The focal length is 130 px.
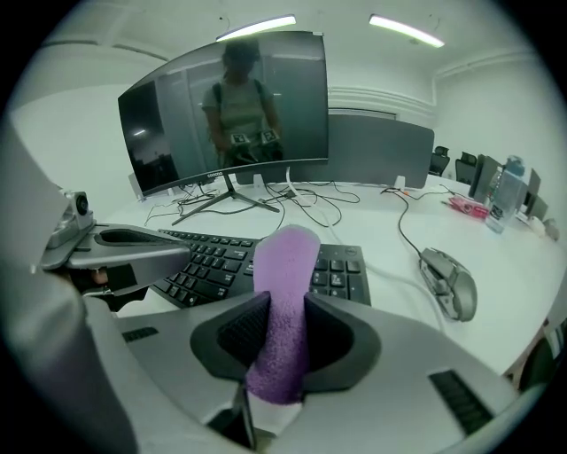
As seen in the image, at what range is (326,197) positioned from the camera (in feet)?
1.268

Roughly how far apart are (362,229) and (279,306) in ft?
0.739

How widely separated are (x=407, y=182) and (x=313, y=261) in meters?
0.555

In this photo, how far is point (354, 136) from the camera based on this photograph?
0.368 m

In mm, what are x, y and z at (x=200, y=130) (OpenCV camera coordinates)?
(-215, -241, 258)

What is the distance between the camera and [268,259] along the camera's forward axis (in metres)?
0.122

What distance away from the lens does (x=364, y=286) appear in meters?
0.120

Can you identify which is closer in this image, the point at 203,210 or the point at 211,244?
the point at 211,244

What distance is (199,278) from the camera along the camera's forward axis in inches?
5.87

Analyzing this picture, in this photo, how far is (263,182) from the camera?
0.549m

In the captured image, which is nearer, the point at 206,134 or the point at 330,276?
the point at 330,276

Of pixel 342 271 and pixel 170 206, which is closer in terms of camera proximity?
pixel 342 271

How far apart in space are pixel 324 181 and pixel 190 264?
1.614ft

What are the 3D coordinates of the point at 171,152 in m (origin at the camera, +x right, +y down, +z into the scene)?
(-0.320, -0.205, 0.274)

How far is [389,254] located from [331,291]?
0.135 meters

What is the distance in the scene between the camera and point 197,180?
13.02 inches

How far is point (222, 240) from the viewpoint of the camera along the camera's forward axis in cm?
19.9
